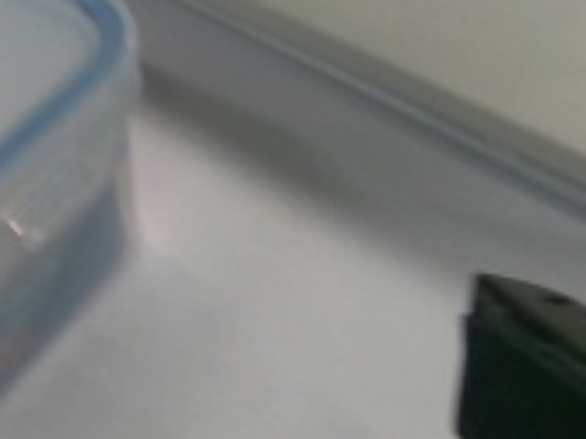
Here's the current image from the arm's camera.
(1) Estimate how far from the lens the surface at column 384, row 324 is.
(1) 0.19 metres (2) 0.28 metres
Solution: (1) 0.19 metres
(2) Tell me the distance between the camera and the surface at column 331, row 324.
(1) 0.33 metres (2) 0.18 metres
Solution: (2) 0.18 metres
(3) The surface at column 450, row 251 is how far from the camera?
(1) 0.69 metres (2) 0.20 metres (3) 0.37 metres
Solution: (2) 0.20 metres
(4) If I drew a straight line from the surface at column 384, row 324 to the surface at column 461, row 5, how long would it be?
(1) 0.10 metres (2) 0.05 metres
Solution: (1) 0.10 metres
